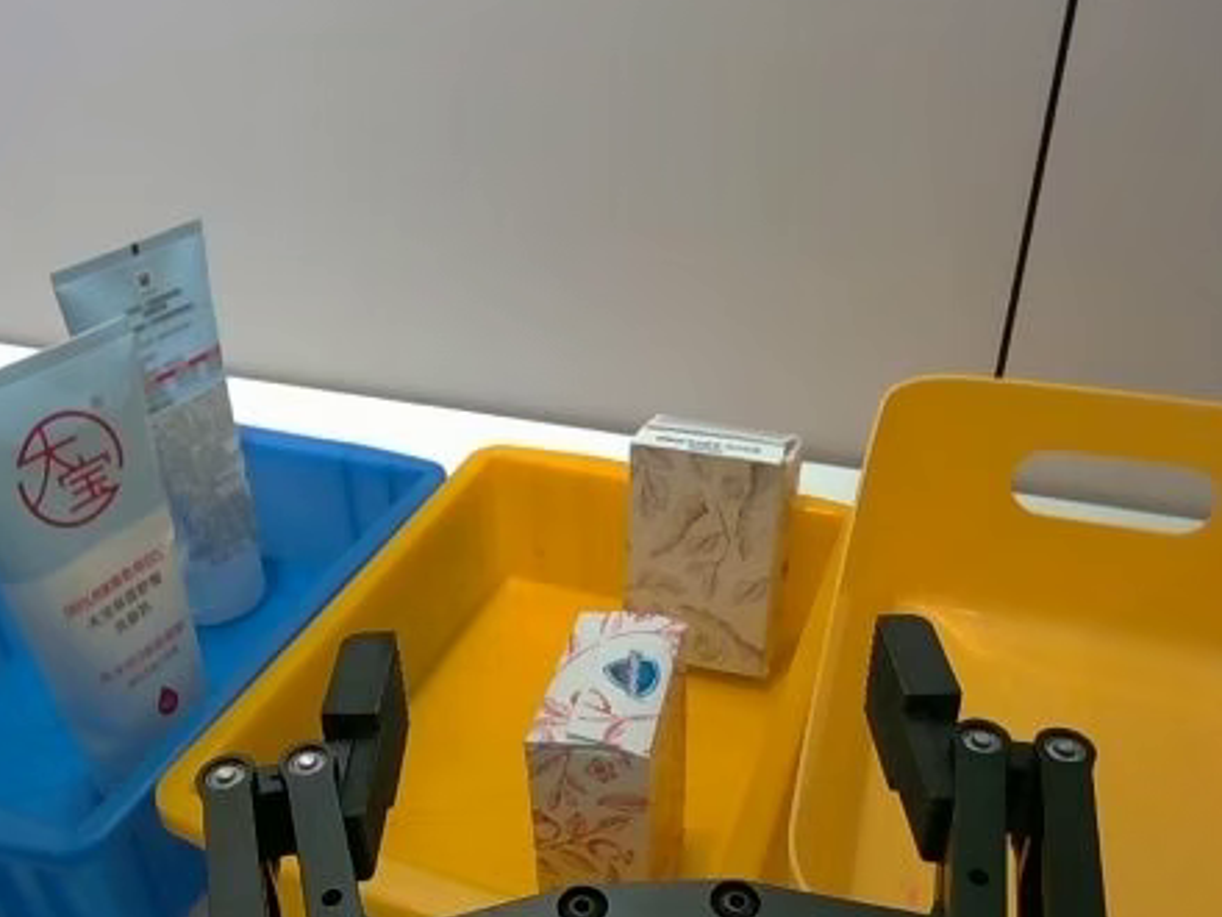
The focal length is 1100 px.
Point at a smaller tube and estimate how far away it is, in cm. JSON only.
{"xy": [173, 415], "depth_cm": 40.9}
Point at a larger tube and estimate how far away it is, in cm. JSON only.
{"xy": [76, 565], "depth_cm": 34.0}
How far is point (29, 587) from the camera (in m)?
0.332
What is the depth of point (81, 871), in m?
0.314
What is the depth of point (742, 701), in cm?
42.1
